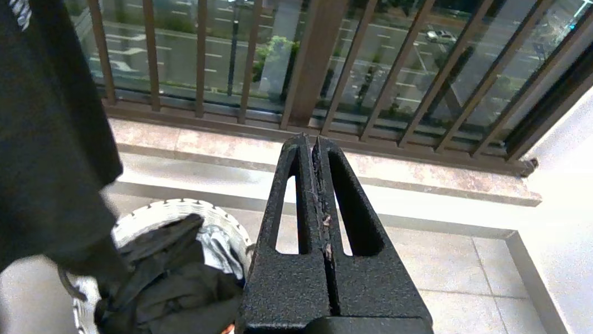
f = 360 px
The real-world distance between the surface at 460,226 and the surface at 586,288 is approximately 15 in.
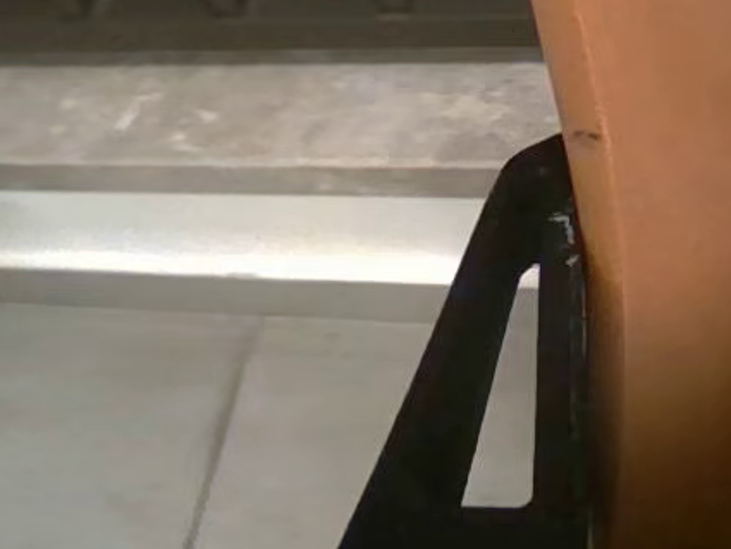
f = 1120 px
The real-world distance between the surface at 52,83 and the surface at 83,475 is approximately 14 in.
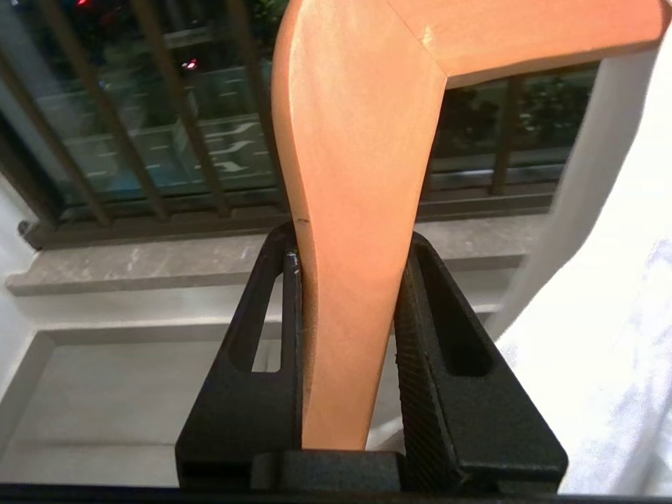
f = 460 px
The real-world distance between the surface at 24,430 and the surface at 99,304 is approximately 13 in.
